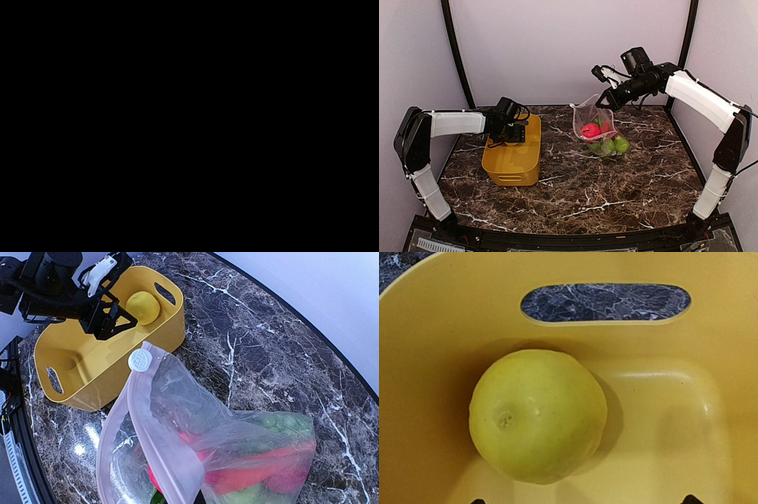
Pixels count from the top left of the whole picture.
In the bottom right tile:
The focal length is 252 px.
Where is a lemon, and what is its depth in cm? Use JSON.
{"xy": [538, 415], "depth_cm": 10.4}
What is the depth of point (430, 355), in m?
0.105
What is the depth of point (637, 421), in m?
0.172
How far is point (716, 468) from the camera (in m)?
0.162
